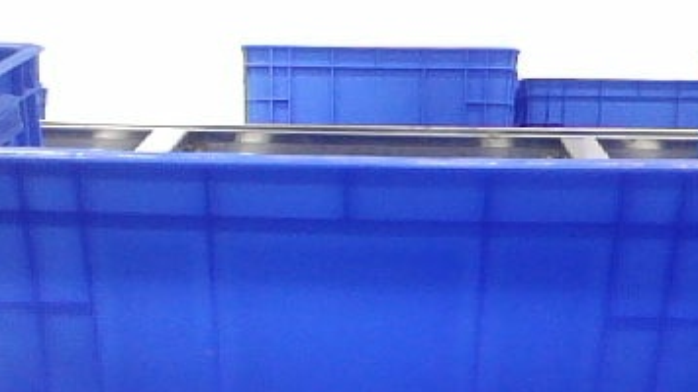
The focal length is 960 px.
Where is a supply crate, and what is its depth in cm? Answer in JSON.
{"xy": [297, 85], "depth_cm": 151.6}
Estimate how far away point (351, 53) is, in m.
1.499
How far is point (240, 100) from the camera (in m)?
1.549
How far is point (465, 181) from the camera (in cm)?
46.9
